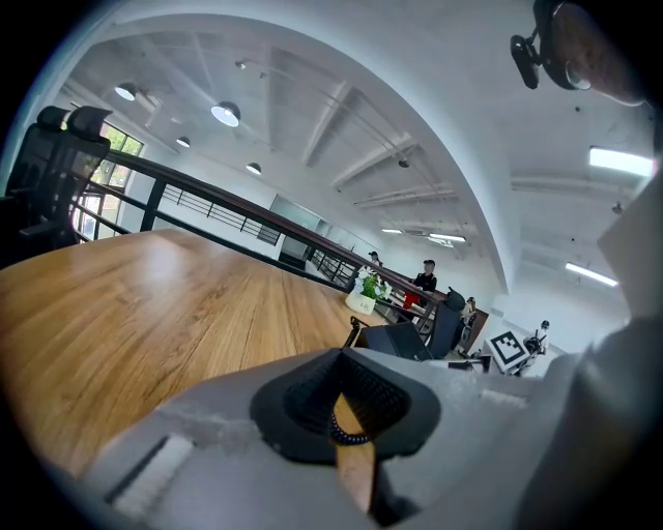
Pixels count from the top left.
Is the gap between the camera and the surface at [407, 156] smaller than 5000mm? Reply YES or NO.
YES
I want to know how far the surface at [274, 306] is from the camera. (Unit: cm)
37.3cm
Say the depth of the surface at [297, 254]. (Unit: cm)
558.6cm
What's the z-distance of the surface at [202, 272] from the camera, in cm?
33.0cm
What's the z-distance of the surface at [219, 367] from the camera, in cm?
15.1cm
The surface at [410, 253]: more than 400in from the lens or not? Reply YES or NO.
NO
